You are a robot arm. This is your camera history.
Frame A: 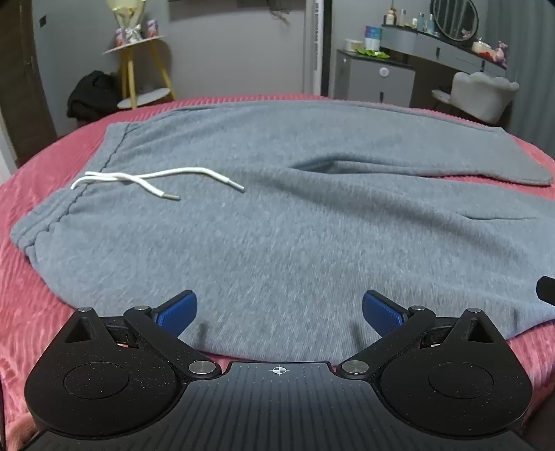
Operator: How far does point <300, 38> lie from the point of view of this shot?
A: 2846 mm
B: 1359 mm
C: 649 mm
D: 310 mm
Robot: B: 1359 mm
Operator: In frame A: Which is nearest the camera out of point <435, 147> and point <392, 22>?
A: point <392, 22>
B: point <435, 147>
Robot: B: point <435, 147>
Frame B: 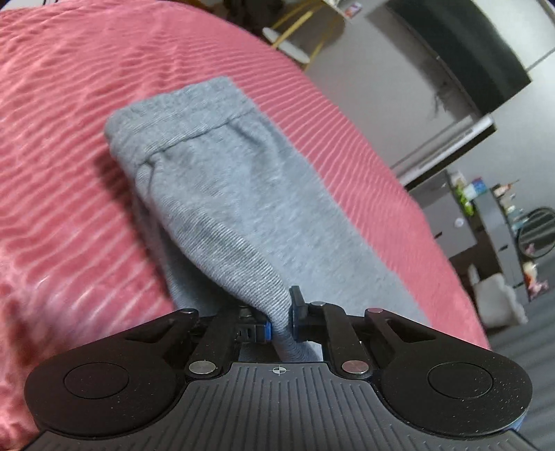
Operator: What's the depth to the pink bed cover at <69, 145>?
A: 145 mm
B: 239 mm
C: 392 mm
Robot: A: 145 mm
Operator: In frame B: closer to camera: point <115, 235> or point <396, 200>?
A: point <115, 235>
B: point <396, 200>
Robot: A: point <115, 235>
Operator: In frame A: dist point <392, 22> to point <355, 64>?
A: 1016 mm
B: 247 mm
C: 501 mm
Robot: C: 501 mm
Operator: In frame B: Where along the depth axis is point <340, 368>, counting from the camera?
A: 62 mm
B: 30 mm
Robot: A: 62 mm
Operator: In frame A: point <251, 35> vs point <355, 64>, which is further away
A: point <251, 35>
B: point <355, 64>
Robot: A: point <251, 35>
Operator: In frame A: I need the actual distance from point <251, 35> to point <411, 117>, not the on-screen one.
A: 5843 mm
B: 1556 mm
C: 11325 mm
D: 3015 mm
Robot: B: 1556 mm
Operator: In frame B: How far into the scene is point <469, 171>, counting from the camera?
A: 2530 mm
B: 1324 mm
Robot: B: 1324 mm
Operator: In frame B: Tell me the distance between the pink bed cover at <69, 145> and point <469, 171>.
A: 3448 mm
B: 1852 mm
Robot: B: 1852 mm
